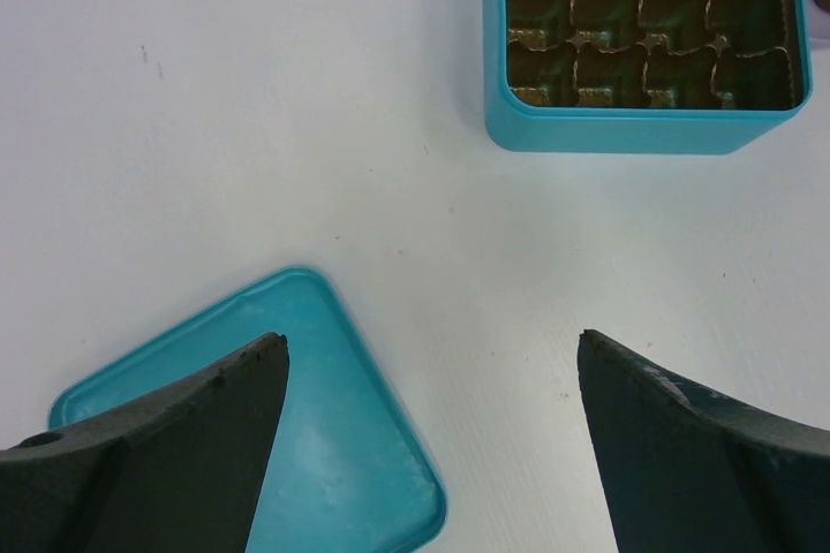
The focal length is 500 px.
Query: Tell me how far into the scene the tray seen at (349, 492) sits, measured from the camera. No need to be exact. Don't use digits.
Result: thirty centimetres
Query: Measure the sideways offset of the tray seen at (349, 492) from the jaws. No need to be exact. Don't use digits.
Result: left: five centimetres
